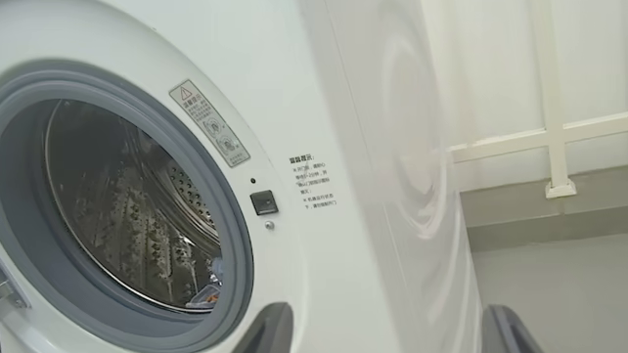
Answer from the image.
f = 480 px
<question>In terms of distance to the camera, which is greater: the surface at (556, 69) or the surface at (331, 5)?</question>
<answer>the surface at (556, 69)</answer>
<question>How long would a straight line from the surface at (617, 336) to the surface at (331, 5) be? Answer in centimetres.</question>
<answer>73.5 centimeters</answer>
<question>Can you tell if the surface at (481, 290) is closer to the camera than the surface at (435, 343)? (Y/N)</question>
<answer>N</answer>
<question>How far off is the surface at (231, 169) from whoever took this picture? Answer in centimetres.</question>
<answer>46.5 centimeters</answer>
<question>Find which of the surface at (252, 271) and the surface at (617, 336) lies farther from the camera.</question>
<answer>the surface at (617, 336)</answer>
